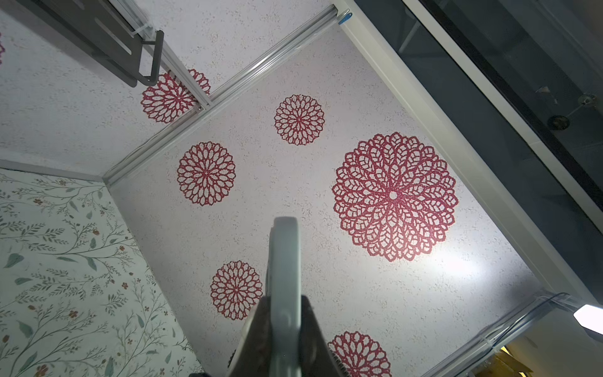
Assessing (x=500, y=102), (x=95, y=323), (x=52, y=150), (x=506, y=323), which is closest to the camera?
(x=95, y=323)

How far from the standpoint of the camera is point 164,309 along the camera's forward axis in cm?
60.1

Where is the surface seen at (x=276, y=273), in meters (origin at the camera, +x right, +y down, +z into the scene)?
(-0.002, 0.028, 0.073)

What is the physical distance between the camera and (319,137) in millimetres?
708

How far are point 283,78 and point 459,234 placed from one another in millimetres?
736

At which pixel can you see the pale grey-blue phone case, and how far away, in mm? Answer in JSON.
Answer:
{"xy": [285, 277], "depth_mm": 72}

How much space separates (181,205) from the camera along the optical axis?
2.381 feet

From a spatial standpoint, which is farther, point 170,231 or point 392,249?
point 170,231

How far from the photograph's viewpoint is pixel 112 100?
1.755 ft

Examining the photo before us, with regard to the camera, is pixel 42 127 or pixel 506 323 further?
pixel 506 323

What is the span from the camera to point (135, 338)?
18.97 inches

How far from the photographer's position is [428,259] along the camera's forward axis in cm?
64.6

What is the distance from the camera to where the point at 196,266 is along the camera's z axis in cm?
70.2

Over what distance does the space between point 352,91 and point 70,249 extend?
86.4cm

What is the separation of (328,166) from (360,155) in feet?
0.356

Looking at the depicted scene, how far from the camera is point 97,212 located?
59.3cm

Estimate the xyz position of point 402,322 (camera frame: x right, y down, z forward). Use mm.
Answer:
(360, 383, 635)

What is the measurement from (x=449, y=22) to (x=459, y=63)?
0.274 meters
